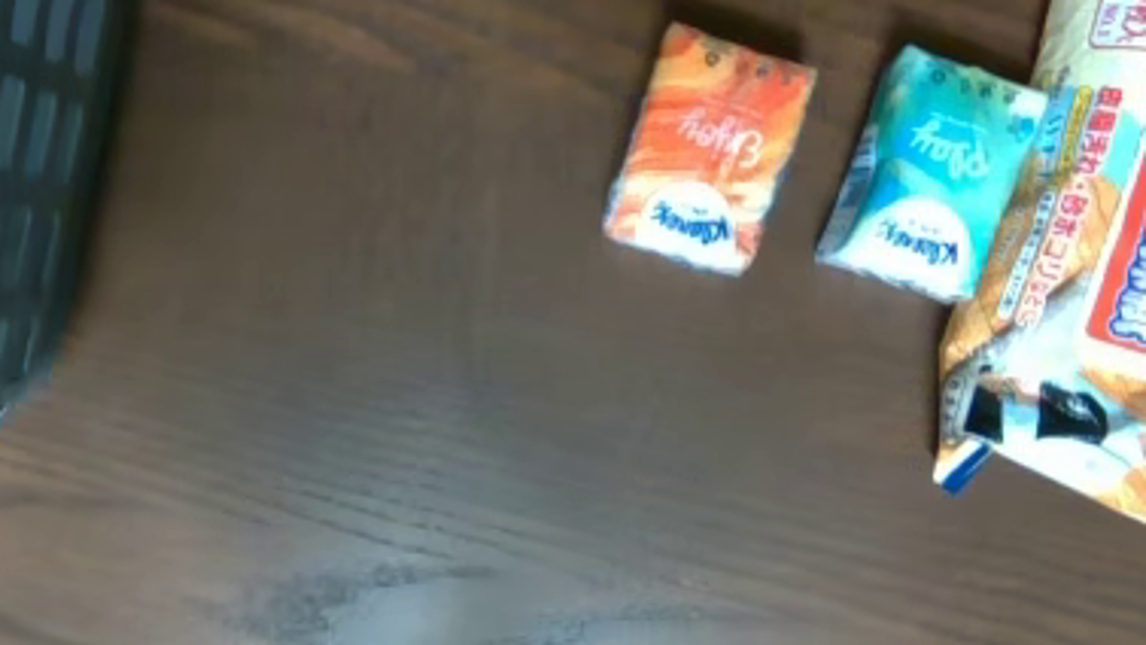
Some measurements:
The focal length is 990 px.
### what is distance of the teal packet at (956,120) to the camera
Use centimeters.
32.6 cm

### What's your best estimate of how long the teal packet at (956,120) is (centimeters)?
7.4 cm

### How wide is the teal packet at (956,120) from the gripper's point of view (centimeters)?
5.1 cm

